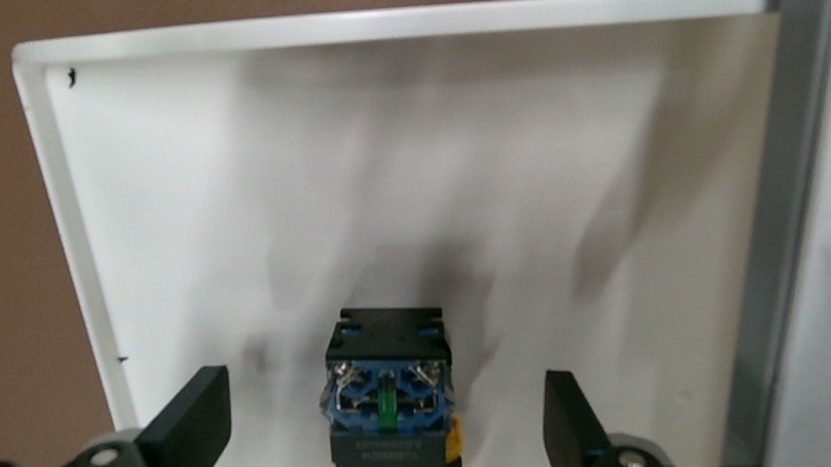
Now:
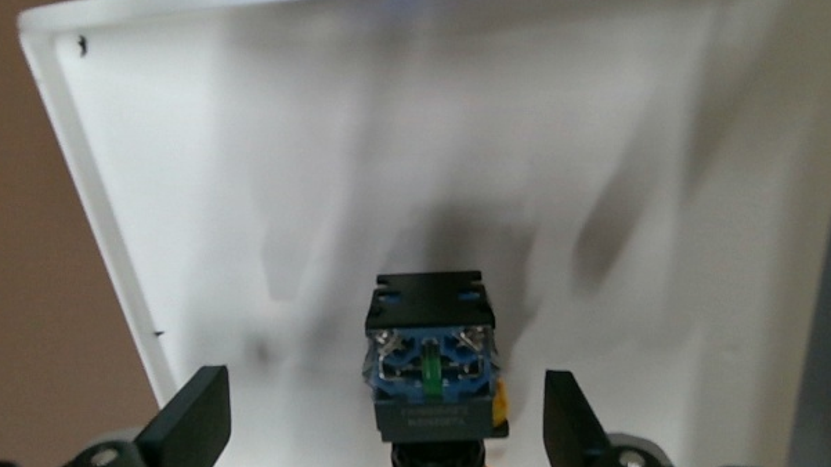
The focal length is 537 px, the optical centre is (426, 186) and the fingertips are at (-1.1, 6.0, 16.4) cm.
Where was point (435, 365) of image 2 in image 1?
[391, 398]
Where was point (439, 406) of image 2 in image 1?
[393, 440]
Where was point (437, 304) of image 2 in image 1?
[396, 338]
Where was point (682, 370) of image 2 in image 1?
[637, 412]
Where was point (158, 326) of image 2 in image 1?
[122, 352]
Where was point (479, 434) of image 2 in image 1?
out of view
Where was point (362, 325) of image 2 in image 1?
[324, 355]
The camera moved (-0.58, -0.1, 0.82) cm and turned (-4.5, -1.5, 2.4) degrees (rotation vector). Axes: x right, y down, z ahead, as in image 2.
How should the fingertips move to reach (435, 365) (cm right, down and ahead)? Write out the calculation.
Match in image 1: (391, 398)
Lens distortion: small
Corrected for the turn = (391, 398) rotated by (4.5, 1.5, -2.4) degrees = (414, 351)
Disparity in x = 414 − 435 = -21 px
Pixels from centre = 414 − 426 = -12 px
Depth = (focal length × move right − pixels from centre × move ahead) ÷ disparity = (537 × (-0.58) − (-12) × 0.82) ÷ (-21) = (-311.46 − (-9.84)) ÷ (-21) = -301.62 ÷ (-21) = 14.4 cm
Right of the camera = (x − centre x) × depth ÷ focal length = (435 − 426) × 14.4 ÷ 537 = 0.2 cm
Down from the camera = (y − centre y) × depth ÷ focal length = (365 − 186) × 14.4 ÷ 537 = 4.8 cm
Offset = (right, down, depth) − fingertips = (0.2, 4.8, 14.4) − (-1.1, 6.0, 16.4) = (1.3, -1.2, -2.0) cm
Between the fingers? maybe
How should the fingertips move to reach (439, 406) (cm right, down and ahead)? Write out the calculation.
Match in image 1: (393, 440)
Lens distortion: small
Corrected for the turn = (393, 440) rotated by (4.5, 1.5, -2.4) degrees = (417, 391)
Disparity in x = 417 − 439 = -22 px
Pixels from centre = 417 − 426 = -9 px
Depth = (focal length × move right − pixels from centre × move ahead) ÷ disparity = (537 × (-0.58) − (-9) × 0.82) ÷ (-22) = (-311.46 − (-7.38)) ÷ (-22) = -304.08 ÷ (-22) = 13.8 cm
Right of the camera = (x − centre x) × depth ÷ focal length = (439 − 426) × 13.8 ÷ 537 = 0.3 cm
Down from the camera = (y − centre y) × depth ÷ focal length = (406 − 186) × 13.8 ÷ 537 = 5.7 cm
Offset = (right, down, depth) − fingertips = (0.3, 5.7, 13.8) − (-1.1, 6.0, 16.4) = (1.4, -0.3, -2.6) cm
Between the fingers? maybe
